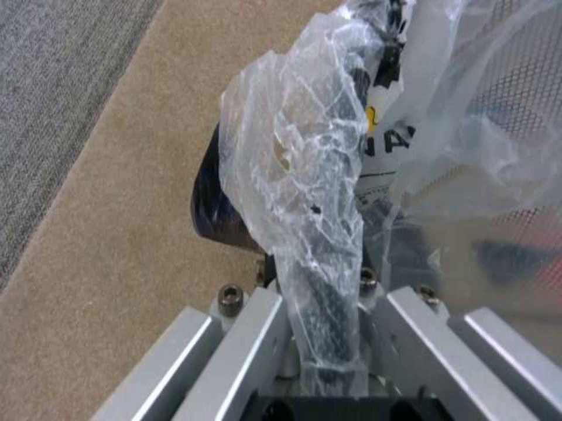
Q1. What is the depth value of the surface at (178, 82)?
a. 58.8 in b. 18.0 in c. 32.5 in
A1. b

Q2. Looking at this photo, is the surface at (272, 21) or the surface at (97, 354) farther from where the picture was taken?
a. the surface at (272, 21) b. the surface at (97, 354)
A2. a

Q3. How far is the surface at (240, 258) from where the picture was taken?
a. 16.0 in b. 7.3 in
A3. a

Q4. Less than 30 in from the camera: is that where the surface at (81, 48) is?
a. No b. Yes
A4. b

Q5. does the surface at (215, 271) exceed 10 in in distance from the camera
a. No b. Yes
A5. b

